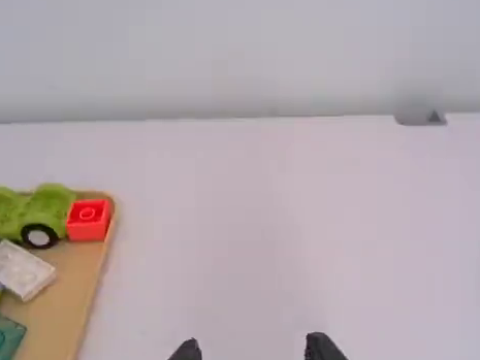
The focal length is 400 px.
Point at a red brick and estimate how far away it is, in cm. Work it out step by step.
Position in the image: (88, 219)
Opposite edges: (66, 220), (109, 220)
Size in the image = 109 - 66 = 43 px
Physical size ≈ 3.7 cm
Distance = focal length · physical size / size in the image = 400 · 3.7 / 43 = 34.4 cm
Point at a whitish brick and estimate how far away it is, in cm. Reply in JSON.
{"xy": [19, 267], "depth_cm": 32.1}
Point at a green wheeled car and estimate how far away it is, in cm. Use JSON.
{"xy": [16, 213], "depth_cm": 35.4}
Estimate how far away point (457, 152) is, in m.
0.480
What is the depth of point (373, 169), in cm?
45.3
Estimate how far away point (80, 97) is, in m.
0.541
